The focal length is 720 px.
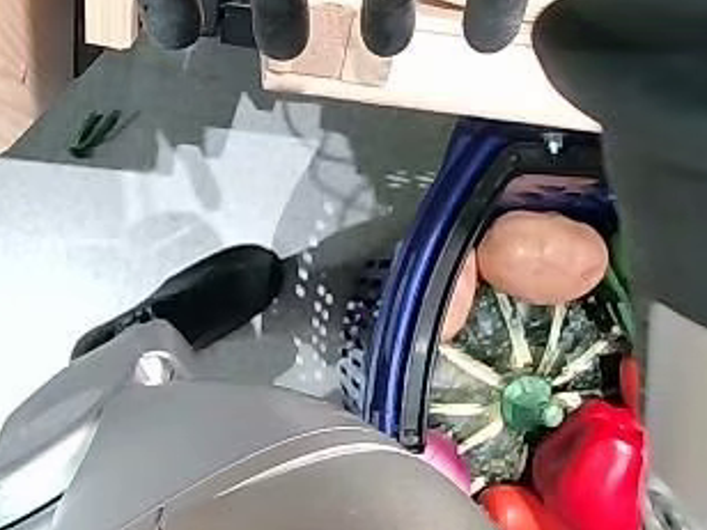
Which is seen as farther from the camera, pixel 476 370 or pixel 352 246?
pixel 352 246

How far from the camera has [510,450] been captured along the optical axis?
0.55 metres

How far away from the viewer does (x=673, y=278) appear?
6.5 centimetres

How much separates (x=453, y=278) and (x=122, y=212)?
0.42 metres

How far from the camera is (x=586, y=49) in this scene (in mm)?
61

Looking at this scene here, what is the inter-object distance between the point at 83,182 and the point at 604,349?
48.0 centimetres

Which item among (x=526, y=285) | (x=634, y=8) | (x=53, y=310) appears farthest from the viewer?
(x=53, y=310)

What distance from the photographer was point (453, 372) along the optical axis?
0.55m

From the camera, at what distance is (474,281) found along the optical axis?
51.4cm

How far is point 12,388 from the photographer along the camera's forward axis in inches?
26.47

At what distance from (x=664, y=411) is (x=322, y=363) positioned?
0.66m

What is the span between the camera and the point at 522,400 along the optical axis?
1.789ft

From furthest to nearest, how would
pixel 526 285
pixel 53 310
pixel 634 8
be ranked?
1. pixel 53 310
2. pixel 526 285
3. pixel 634 8

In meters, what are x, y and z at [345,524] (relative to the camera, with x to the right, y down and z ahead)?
(-0.002, 0.054, 0.157)

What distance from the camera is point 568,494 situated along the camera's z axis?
0.52 m

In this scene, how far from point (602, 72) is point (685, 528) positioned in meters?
0.05

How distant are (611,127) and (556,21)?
0.036ft

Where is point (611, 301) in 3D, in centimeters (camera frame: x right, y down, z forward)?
(18.7, 2.6, 53.1)

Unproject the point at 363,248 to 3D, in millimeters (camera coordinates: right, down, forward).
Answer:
(10, -16, 727)

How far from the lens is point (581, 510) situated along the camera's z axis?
20.33 inches

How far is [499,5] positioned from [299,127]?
560mm

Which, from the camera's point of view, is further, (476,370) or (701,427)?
(476,370)

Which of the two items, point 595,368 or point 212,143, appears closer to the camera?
point 595,368
